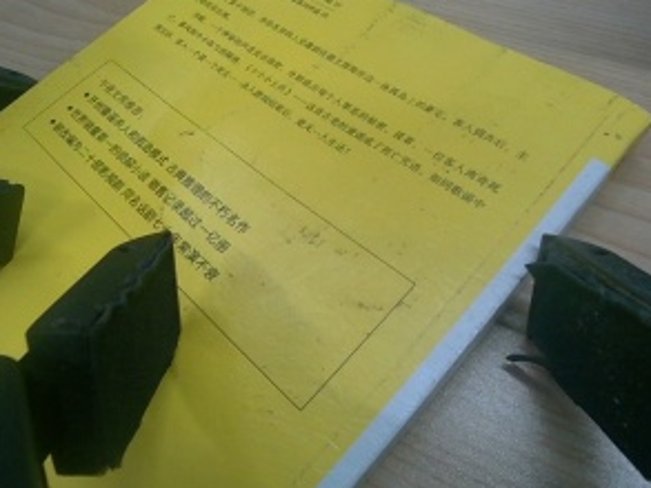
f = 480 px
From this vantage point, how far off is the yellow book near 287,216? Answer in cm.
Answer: 10.0
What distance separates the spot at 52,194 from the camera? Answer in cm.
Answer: 11.5
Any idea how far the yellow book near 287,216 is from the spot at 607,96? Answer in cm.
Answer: 8.4
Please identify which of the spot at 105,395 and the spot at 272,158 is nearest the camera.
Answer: spot at 105,395
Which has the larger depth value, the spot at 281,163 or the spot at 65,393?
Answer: spot at 281,163
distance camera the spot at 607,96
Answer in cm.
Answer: 11.8
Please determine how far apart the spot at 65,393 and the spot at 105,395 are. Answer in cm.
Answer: 0.5
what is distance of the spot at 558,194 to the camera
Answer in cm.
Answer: 10.7
